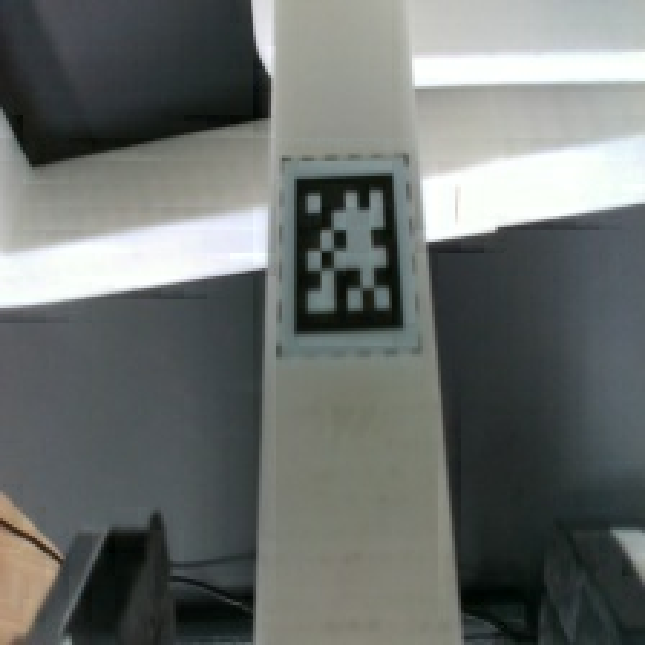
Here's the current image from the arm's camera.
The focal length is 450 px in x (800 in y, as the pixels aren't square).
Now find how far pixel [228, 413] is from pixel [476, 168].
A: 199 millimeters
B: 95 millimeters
A: 199 millimeters
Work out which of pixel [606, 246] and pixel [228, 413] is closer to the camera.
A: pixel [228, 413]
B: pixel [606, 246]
B: pixel [606, 246]
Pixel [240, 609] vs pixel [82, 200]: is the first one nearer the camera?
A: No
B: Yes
A: No
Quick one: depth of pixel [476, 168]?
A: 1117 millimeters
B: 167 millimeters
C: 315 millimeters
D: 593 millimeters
B: 167 millimeters
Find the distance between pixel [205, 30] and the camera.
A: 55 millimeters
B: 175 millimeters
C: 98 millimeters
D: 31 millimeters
B: 175 millimeters
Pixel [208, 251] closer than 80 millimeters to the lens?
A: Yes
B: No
B: No
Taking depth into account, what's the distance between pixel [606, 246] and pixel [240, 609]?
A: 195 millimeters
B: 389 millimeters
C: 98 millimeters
B: 389 millimeters
